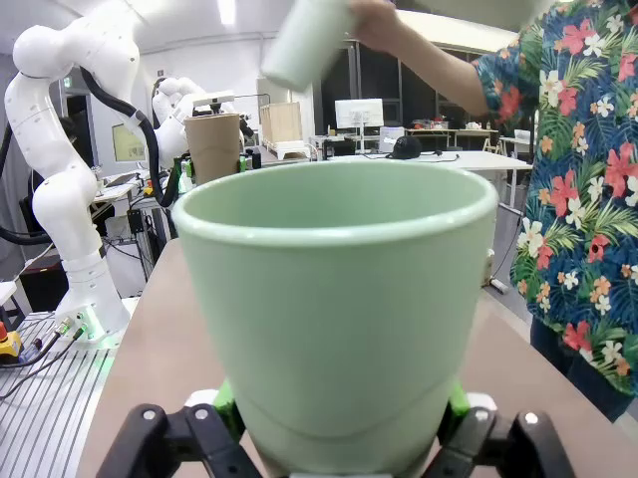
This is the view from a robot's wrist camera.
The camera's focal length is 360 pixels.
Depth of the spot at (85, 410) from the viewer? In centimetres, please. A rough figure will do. 53 cm
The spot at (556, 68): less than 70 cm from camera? yes
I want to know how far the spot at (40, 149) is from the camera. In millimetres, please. 583 mm
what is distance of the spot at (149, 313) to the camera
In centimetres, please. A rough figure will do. 60 cm
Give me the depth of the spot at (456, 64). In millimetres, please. 466 mm
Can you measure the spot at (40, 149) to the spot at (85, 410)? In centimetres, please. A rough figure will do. 55 cm
